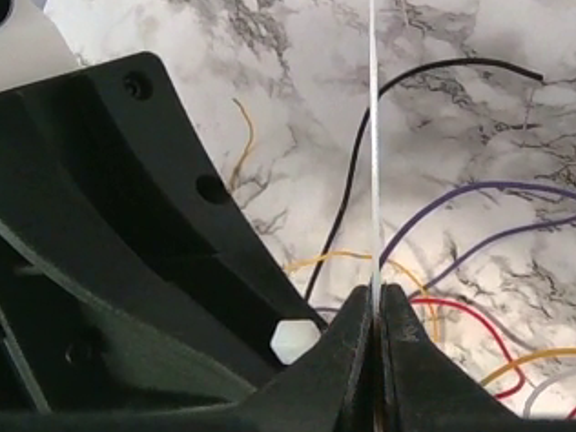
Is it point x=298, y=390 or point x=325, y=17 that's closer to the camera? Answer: Looks like point x=298, y=390.
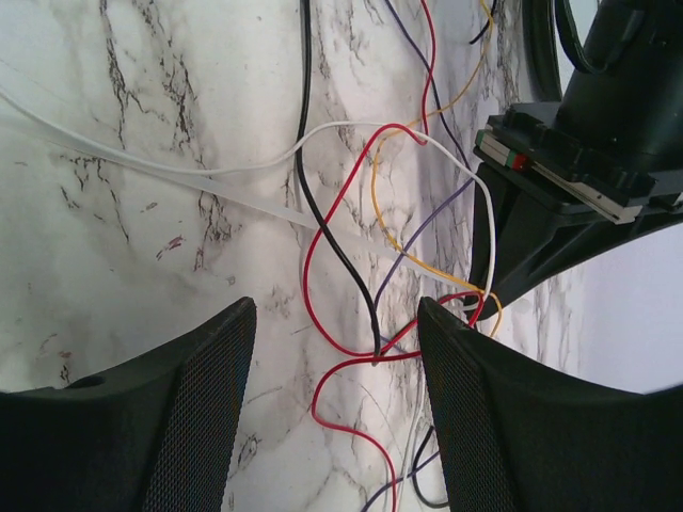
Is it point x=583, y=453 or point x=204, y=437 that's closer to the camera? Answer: Looks like point x=583, y=453.
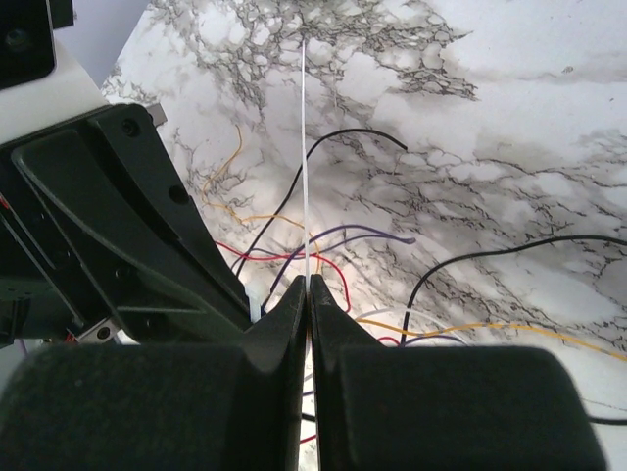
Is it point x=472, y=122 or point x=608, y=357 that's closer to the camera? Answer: Looks like point x=608, y=357.
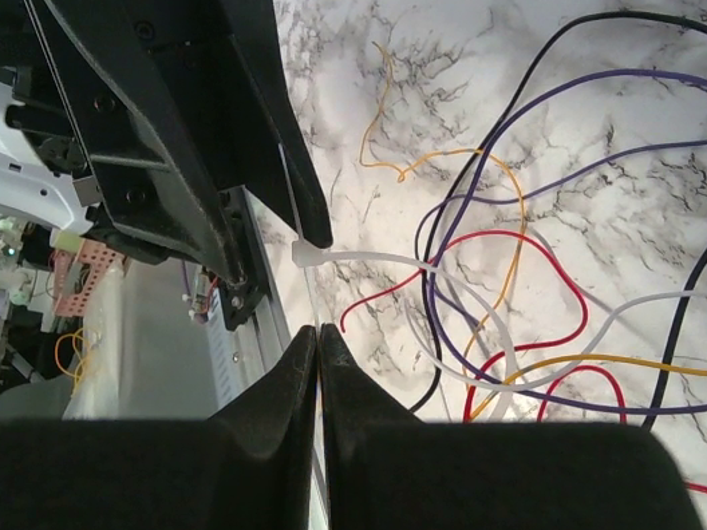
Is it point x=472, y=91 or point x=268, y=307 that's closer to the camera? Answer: Looks like point x=472, y=91.
